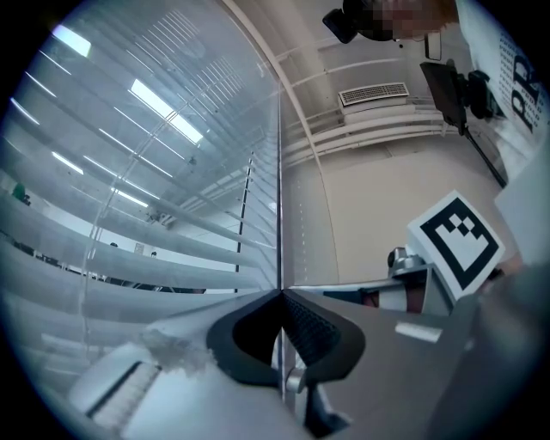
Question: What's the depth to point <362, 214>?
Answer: Looks like 1.325 m.

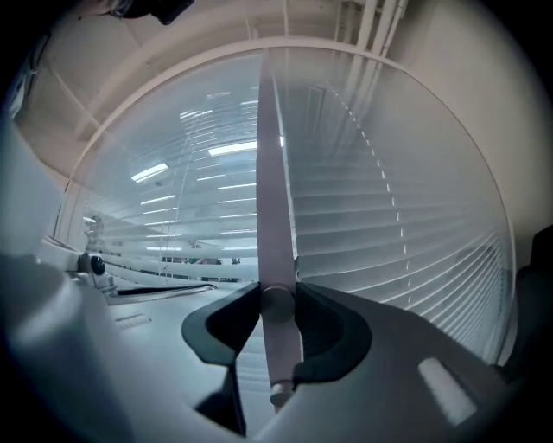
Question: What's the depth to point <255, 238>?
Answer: Looks like 0.159 m.

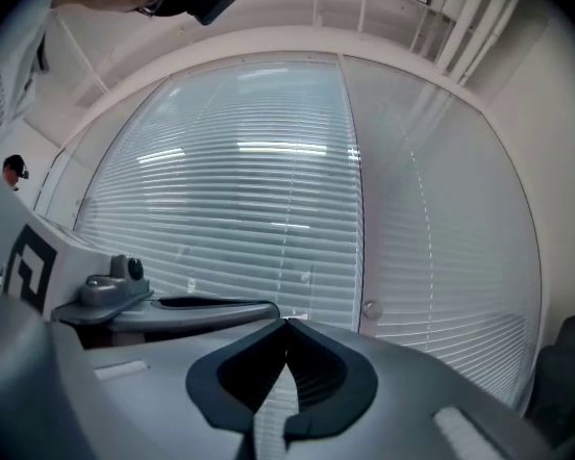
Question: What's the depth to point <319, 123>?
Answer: Looks like 0.397 m.

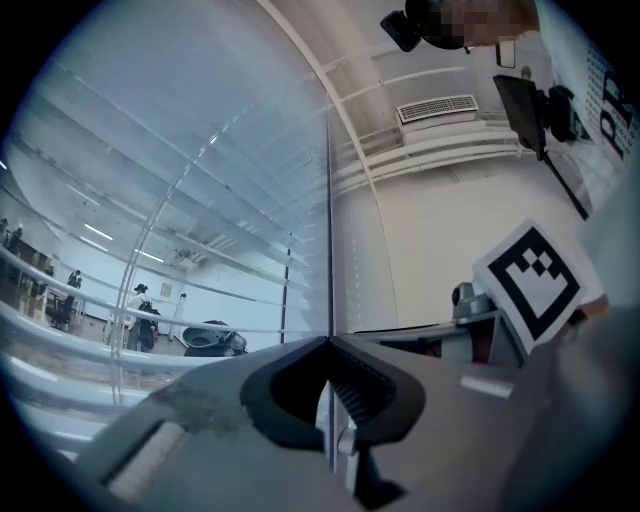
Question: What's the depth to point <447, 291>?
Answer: Looks like 1.085 m.

